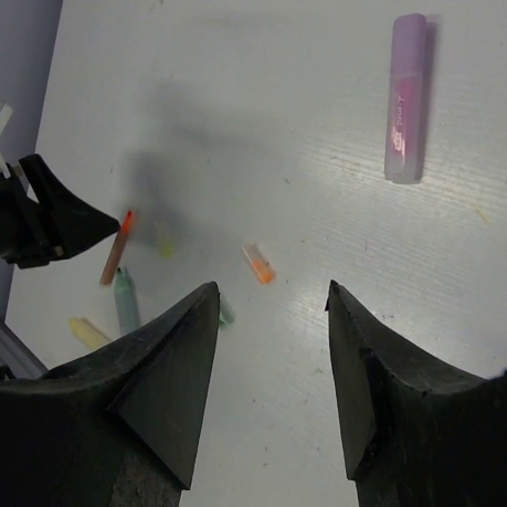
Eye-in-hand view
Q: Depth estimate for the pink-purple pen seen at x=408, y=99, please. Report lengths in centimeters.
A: 30.6 centimeters
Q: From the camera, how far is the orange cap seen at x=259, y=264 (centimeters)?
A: 39.3 centimeters
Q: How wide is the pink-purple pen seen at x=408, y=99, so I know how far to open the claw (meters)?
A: 0.025 meters
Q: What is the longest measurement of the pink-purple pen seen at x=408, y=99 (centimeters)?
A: 11.9 centimeters
